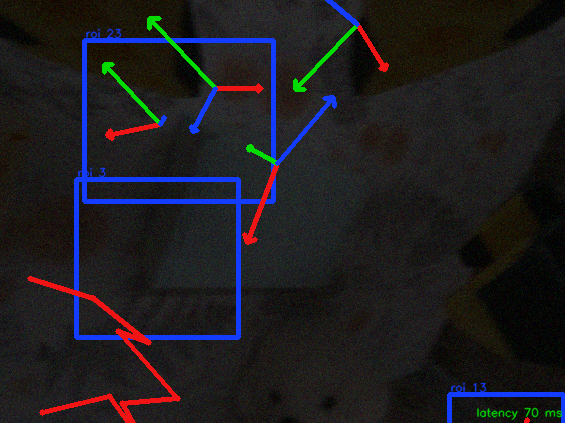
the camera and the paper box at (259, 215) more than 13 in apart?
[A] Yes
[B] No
B
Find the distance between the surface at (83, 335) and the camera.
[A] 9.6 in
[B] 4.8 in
A
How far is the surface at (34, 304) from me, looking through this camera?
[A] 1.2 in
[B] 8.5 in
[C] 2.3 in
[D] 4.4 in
B
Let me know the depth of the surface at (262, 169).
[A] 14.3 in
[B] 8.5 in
B
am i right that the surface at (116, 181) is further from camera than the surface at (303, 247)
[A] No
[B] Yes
A
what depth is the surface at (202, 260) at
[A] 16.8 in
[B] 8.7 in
B
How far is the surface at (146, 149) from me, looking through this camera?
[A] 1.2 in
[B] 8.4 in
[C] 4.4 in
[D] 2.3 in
B
